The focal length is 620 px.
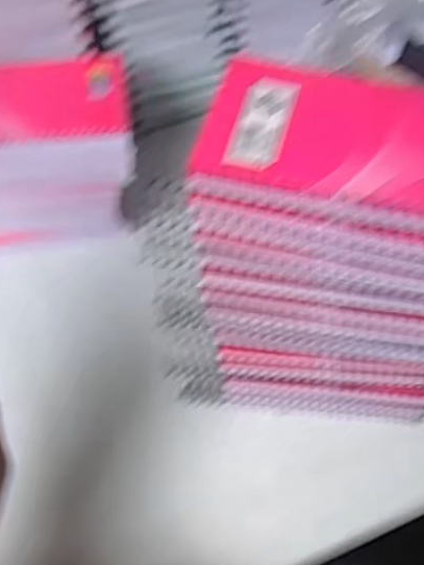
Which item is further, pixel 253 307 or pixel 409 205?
pixel 253 307

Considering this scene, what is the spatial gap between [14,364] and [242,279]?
0.736 feet

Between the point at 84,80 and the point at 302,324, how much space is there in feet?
0.817

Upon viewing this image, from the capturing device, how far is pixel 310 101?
28.8cm

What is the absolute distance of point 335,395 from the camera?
1.234 feet

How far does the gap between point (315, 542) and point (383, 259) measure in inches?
7.40

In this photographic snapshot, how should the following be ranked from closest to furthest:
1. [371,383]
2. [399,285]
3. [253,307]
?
[399,285]
[253,307]
[371,383]

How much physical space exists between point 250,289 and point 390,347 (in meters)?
0.087

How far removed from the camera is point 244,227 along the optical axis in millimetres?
281

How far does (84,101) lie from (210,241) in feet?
0.659

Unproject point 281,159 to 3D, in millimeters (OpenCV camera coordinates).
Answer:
(31, -51, 271)

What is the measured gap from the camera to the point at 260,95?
0.292 m

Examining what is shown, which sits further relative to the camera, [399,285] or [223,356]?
[223,356]

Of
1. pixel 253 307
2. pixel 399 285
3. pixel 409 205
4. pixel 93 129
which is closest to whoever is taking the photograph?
pixel 409 205

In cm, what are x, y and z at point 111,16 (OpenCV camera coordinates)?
(-6.7, -18.6, 47.9)

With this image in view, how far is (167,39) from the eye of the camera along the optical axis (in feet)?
1.648

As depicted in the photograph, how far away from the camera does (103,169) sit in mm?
430

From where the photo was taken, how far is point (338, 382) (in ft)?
1.206

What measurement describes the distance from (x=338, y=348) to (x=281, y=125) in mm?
125

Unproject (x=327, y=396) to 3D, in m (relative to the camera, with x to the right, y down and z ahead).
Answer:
(0.074, 0.073, 0.378)

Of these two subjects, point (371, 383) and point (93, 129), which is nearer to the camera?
point (371, 383)

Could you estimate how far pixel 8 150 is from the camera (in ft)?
1.404

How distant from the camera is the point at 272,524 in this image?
14.05 inches
